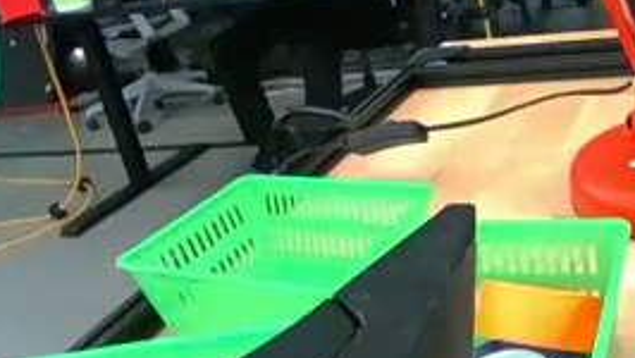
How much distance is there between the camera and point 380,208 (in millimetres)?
478

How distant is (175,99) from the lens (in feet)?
12.972

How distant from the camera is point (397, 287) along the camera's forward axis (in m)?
0.081

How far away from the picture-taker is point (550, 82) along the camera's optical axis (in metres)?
0.775

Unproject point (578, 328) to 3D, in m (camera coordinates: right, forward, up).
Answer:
(0.130, 0.377, -0.075)

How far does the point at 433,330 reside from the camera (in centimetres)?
7.7

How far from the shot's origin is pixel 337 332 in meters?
0.073

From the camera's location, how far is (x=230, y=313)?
0.434 meters

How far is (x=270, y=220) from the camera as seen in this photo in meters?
0.522

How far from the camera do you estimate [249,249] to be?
1.688 ft
